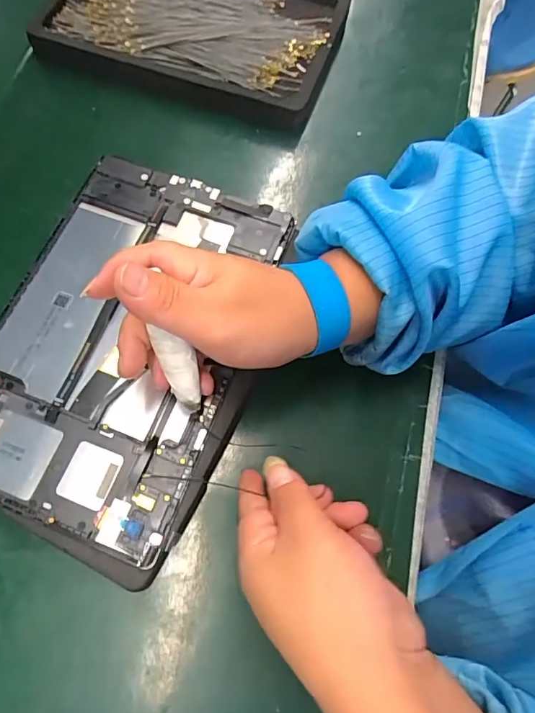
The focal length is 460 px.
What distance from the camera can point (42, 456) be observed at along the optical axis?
0.248 metres

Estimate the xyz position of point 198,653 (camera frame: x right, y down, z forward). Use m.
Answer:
(-0.039, 0.161, 0.243)

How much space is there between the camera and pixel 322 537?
0.702 feet

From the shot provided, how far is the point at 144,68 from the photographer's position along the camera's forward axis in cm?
38.1

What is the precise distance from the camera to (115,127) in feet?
1.251

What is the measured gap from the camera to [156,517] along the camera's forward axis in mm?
242

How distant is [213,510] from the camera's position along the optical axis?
0.900ft

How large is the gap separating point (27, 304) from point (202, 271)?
141 mm

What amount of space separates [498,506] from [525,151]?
0.619 feet

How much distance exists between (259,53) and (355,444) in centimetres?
32.8

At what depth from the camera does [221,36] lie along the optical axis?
395 mm

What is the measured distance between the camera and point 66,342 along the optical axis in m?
0.275

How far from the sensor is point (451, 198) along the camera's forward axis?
0.250m

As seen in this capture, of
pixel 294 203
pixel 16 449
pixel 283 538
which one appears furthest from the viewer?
pixel 294 203

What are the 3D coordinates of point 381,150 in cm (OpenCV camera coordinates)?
(9.1, -17.2, 40.5)

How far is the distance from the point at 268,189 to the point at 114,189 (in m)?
0.117

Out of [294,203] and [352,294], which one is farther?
[294,203]

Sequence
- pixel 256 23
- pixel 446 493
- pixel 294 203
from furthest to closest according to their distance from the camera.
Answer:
pixel 256 23
pixel 294 203
pixel 446 493

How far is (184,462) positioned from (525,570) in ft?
0.590

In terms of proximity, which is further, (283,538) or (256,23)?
(256,23)

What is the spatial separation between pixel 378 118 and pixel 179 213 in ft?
0.696

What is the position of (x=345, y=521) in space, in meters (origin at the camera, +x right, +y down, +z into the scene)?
(0.038, 0.086, 0.244)
